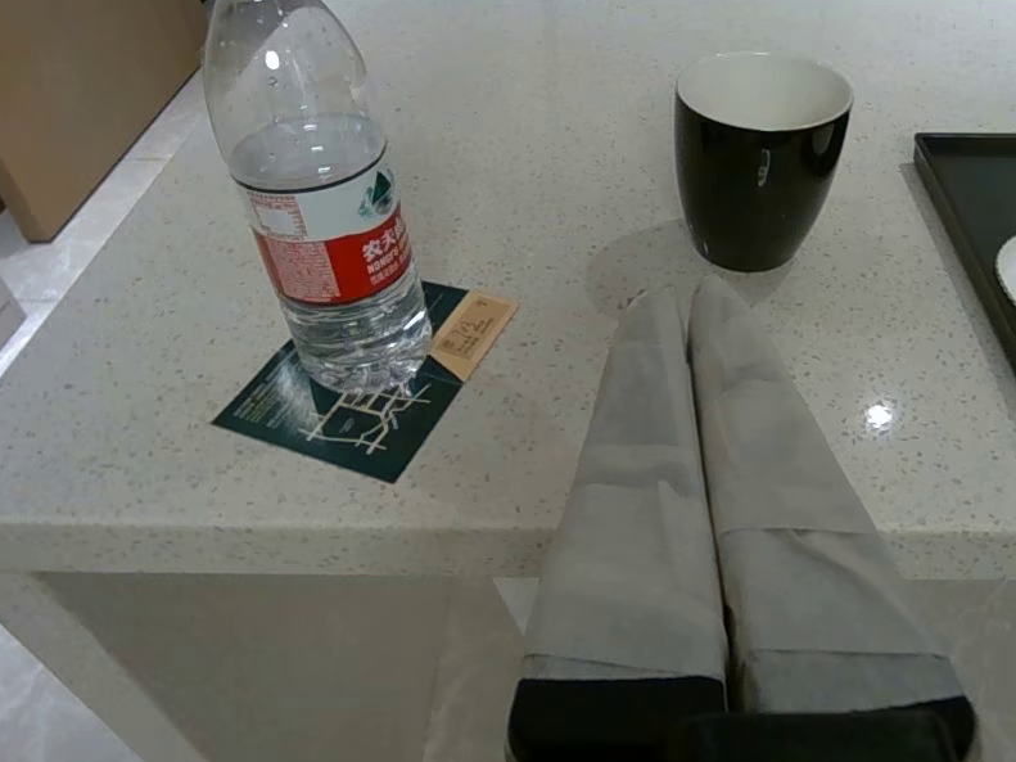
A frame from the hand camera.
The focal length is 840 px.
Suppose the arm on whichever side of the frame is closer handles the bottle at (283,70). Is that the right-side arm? No
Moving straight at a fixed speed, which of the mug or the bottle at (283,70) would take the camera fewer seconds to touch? The bottle
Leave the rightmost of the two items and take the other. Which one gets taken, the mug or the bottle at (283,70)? The bottle
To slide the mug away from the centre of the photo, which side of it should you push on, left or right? Left
